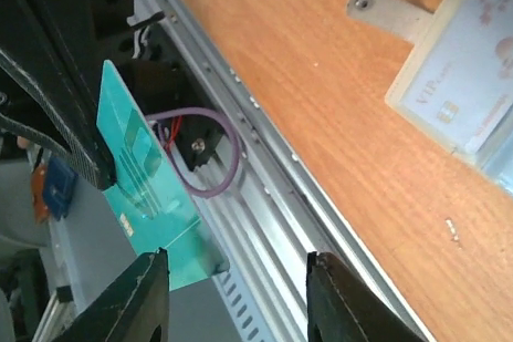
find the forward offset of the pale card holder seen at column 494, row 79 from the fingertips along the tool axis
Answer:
The pale card holder seen at column 494, row 79: 15.0 centimetres.
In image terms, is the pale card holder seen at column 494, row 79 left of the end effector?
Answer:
no
